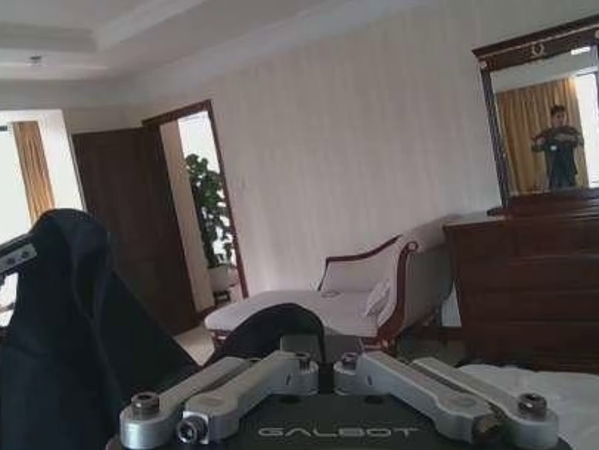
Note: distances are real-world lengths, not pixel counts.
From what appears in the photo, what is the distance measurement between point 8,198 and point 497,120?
14.118 feet

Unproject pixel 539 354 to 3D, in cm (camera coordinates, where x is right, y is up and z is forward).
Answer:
(131.6, -71.4, 320.1)

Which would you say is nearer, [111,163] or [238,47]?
[238,47]

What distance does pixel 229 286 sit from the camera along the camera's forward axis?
19.831ft

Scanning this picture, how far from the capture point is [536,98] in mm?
3379

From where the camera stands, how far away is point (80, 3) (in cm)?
348.3

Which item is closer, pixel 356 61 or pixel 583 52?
pixel 583 52

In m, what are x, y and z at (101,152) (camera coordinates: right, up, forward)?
(-1.773, 0.646, 5.115)

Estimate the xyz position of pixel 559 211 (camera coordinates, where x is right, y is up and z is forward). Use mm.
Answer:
(1382, 71, 3084)

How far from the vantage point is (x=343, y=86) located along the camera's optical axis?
4148 millimetres

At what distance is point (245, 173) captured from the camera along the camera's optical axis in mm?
4847

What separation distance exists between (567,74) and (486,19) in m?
0.597

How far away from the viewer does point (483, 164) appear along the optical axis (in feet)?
12.052

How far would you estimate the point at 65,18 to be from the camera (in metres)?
3.683

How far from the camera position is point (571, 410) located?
1479 millimetres

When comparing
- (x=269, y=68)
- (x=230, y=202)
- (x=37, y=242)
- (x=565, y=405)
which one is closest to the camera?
(x=37, y=242)

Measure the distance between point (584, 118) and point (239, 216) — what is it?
2774mm

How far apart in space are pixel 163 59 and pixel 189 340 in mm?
2439

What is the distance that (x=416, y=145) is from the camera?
12.833ft

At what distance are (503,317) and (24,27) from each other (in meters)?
3.500

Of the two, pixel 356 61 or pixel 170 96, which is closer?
pixel 356 61

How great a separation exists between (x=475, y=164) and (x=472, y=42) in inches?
30.00

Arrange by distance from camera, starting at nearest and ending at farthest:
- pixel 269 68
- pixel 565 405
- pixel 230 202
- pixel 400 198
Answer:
pixel 565 405
pixel 400 198
pixel 269 68
pixel 230 202
